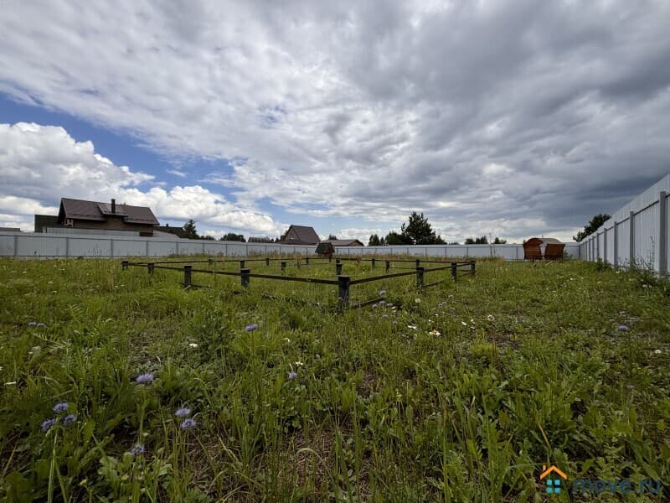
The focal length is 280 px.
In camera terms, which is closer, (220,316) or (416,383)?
(416,383)

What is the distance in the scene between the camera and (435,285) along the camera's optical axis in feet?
23.1

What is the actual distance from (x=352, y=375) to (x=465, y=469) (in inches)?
40.1

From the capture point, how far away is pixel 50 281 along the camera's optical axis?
6.00 metres

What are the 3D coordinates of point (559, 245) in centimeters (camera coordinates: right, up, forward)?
(1428, 40, 1770)

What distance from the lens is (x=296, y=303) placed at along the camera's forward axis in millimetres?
4395

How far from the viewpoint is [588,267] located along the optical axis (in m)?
11.1

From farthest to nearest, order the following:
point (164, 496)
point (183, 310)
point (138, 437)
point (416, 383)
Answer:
point (183, 310) → point (416, 383) → point (138, 437) → point (164, 496)

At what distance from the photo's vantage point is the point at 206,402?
1.88m

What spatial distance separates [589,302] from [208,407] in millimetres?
5911

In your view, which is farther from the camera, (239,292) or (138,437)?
(239,292)

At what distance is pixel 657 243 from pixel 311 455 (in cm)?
908

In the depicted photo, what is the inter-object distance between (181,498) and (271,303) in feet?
11.0

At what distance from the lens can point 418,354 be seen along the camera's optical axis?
8.73ft

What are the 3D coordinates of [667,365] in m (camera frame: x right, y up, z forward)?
(2.78, -0.96, 2.32)

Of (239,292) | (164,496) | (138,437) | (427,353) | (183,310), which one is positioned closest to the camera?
(164,496)

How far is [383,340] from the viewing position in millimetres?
2922

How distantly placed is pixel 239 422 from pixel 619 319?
4832 millimetres

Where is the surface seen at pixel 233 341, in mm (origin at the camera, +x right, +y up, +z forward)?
(-935, -827, 2553)

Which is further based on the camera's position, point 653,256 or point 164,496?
point 653,256

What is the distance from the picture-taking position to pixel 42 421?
1.47 metres

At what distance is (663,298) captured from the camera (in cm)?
453

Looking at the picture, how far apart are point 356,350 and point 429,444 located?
4.00 ft
